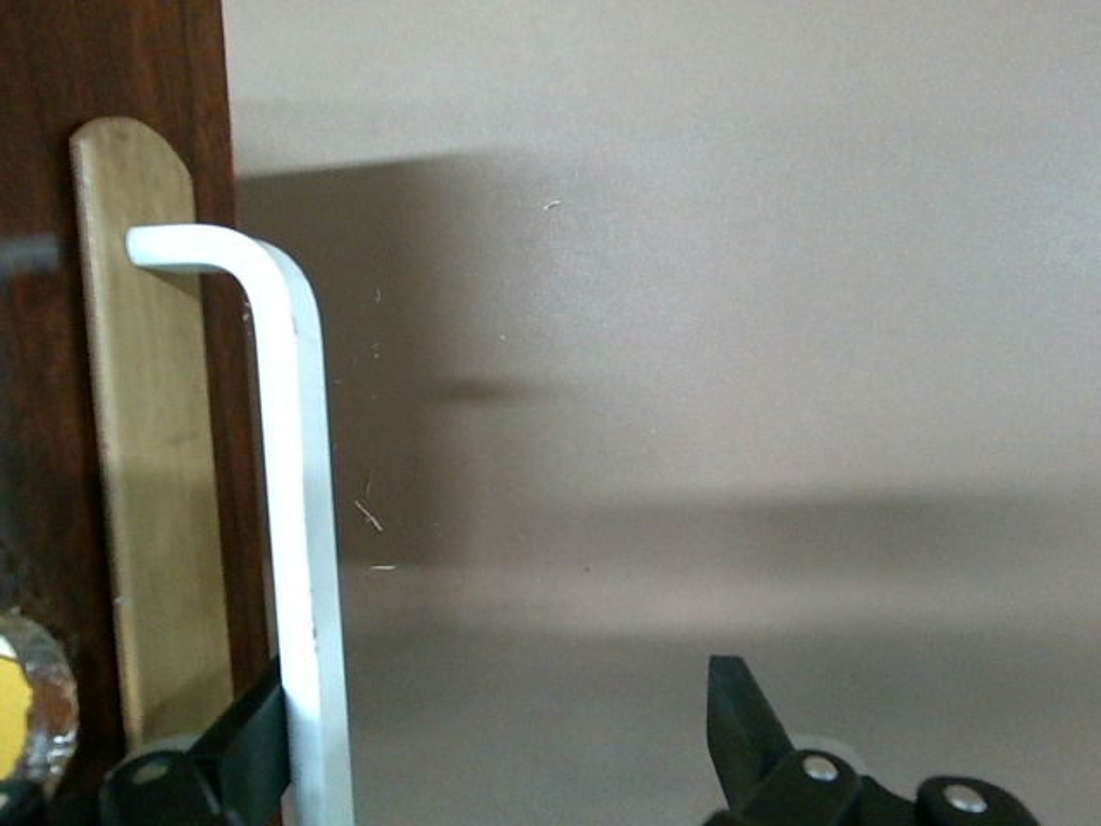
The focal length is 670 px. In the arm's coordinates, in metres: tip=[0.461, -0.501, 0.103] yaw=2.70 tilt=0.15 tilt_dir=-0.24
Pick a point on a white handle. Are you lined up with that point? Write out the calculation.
White handle: at (277, 288)
Going straight down, the gripper lands at: (572, 538)
Offset right in the picture ~ -0.033 m
Offset up in the picture ~ 0.092 m
Picture right, in the arm's axes = (cos(yaw), sin(yaw)) = (cos(2.70), sin(2.70)) = (-0.904, 0.427)
Picture up, in the arm's axes = (-sin(yaw), cos(yaw)) = (-0.427, -0.904)
Move = offset right * picture right + offset up * picture up = -0.033 * (-0.904, 0.427) + 0.092 * (-0.427, -0.904) = (-0.009, -0.097) m
New position = tip + move = (0.461, -0.501) + (-0.009, -0.097) = (0.452, -0.598) m
Length of the move = sqrt((-0.009)**2 + (-0.097)**2) = 0.097 m
Lined up (within 0.02 m)? 0.097 >= 0.02, so no
